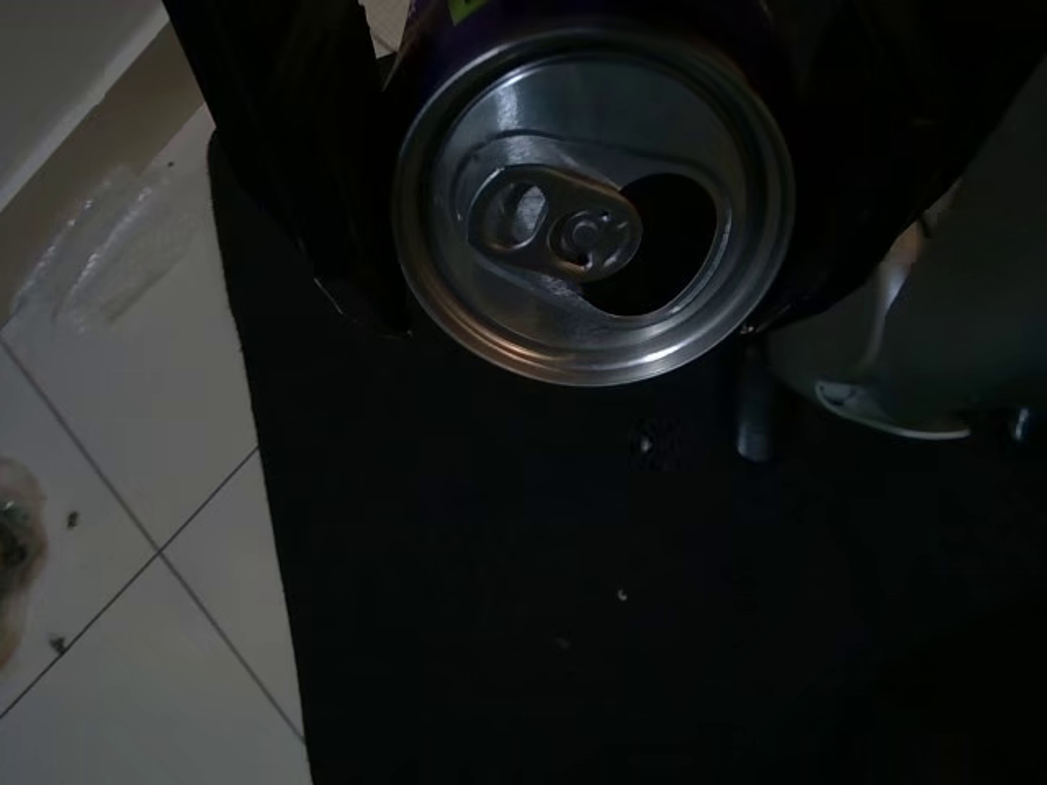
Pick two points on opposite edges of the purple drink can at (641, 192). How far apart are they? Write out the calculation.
Physical size ≈ 5.0 cm
Opposite edges: (395, 192), (792, 192)
Size in pixels = 792 - 395 = 397 px
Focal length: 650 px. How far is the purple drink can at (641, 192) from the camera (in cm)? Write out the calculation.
Depth = focal length * physical size / size in pixels = 650 * 5.0 / 397 = 8.2 cm
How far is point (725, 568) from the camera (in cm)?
58.5
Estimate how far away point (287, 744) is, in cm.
64.8
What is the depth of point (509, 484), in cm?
62.3
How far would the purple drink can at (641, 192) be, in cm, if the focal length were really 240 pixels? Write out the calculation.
Depth = focal length * physical size / size in pixels = 240 * 5.0 / 397 = 3.0 cm
